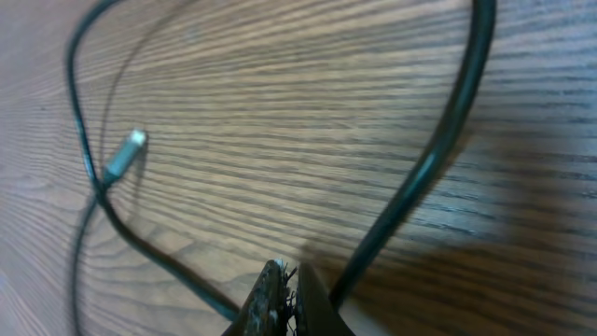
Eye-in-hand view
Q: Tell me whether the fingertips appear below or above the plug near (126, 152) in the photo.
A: below
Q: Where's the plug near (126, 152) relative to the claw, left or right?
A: left
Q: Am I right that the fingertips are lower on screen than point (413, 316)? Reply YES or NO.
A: NO
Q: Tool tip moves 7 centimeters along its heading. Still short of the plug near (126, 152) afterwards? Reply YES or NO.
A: YES
